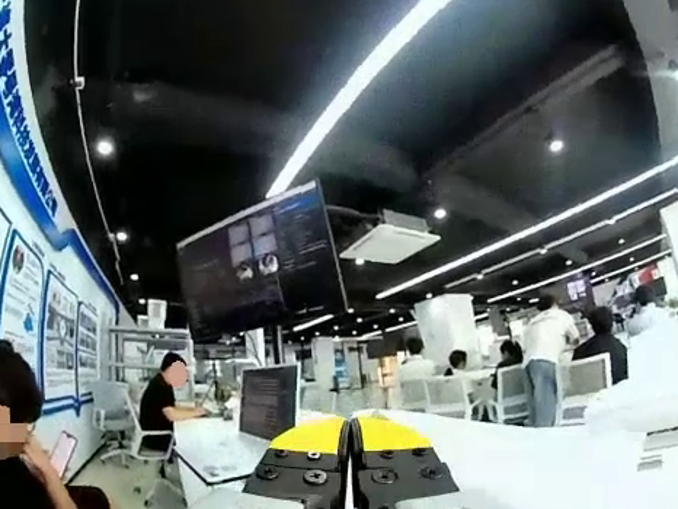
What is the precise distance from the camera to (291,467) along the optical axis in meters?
0.069

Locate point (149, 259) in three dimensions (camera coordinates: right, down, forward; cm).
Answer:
(-284.7, 2.4, 397.7)

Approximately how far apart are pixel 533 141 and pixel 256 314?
2.992 meters

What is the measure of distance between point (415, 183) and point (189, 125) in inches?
89.51

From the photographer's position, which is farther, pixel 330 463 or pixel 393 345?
pixel 393 345

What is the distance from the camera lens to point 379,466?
0.068 metres

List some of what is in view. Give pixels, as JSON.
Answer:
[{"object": "seated person", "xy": [13, 508]}]

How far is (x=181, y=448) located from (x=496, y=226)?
4395mm

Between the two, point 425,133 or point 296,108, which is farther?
point 425,133

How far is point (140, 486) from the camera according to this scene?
1727 mm

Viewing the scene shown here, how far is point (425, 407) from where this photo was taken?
2.904 m

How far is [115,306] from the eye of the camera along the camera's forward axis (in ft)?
14.179

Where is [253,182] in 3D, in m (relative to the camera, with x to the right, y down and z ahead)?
(-0.844, -0.724, 2.919)

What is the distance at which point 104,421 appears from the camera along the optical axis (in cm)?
228.7

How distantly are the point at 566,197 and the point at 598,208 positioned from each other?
1021 millimetres

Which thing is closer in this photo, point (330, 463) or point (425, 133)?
point (330, 463)

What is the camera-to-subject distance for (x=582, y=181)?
9.596 ft

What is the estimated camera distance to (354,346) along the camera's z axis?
5164 mm
